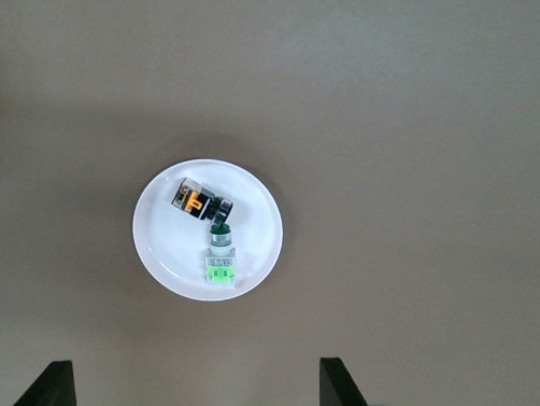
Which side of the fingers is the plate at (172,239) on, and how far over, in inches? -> Left 2.0 in.
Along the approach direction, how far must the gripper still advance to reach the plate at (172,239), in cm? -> About 36.7 cm.
